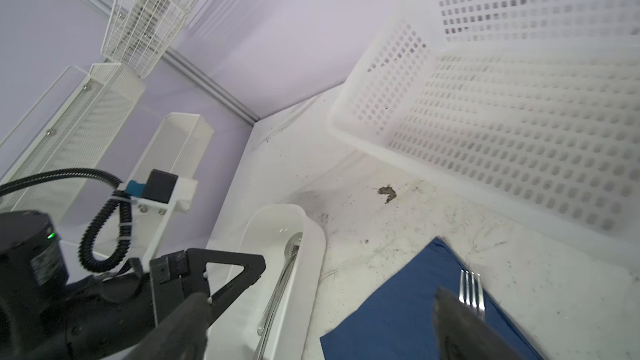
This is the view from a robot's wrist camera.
**Should a centred tool travel towards or away from the right side of the frame to grab the white perforated basket @ (514, 90)? Return JSON.**
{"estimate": "towards"}

**Was the camera aimed too far right to have the fork @ (471, 287) centred? Return JSON.**
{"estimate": "no"}

